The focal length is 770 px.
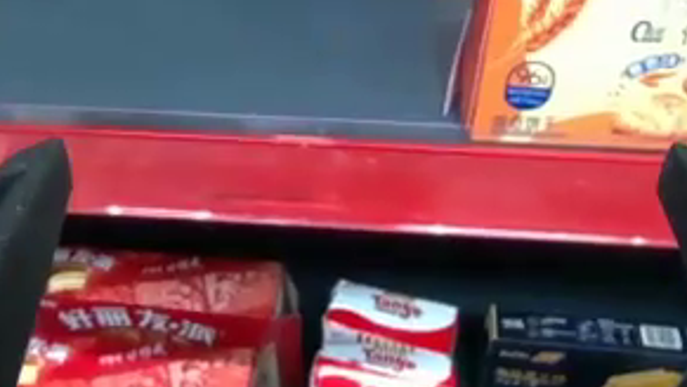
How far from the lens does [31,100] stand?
34.4cm

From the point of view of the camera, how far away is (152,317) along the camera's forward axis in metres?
0.615

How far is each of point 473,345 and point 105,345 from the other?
1.029 feet

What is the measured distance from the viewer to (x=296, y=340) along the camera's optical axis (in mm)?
663

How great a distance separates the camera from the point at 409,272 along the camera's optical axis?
717 millimetres

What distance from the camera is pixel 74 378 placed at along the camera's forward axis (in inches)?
23.80

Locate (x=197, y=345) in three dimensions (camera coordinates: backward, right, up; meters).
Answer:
(-0.624, -0.119, -0.123)

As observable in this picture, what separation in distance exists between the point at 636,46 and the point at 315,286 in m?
0.467

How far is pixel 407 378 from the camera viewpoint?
0.577 metres

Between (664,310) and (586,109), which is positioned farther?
(664,310)

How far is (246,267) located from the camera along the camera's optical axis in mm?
634

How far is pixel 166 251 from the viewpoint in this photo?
661mm

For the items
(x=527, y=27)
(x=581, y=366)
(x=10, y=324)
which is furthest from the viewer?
(x=581, y=366)

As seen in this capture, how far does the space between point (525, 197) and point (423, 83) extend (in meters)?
0.067

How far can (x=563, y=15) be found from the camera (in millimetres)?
278

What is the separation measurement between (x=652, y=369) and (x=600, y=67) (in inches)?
17.17

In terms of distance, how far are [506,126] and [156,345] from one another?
1.329ft

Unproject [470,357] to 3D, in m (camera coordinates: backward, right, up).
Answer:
(-0.684, 0.111, -0.144)

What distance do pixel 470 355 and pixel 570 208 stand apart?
37.4 cm

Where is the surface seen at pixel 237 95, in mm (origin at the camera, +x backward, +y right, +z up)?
(-344, -48, 44)

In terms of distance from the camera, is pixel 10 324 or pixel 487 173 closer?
pixel 10 324

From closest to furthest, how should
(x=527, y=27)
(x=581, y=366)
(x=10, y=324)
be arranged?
(x=10, y=324)
(x=527, y=27)
(x=581, y=366)

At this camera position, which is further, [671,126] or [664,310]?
[664,310]
